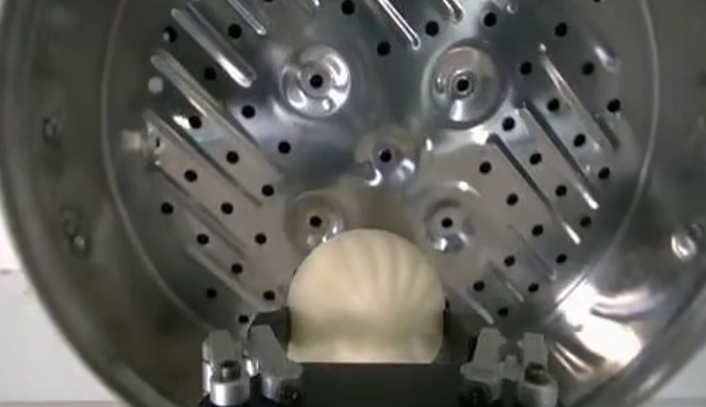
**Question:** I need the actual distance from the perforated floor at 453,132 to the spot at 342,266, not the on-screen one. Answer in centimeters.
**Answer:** Estimated: 8.8cm.

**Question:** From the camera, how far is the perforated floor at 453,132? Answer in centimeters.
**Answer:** It's about 24.0cm away.

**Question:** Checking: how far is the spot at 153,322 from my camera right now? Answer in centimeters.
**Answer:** 23.2cm, roughly.

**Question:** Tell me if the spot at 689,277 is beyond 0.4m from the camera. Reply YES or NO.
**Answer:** NO.

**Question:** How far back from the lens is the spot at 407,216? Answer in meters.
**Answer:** I'd estimate 0.253m.

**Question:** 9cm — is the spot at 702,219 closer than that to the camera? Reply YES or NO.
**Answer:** NO.

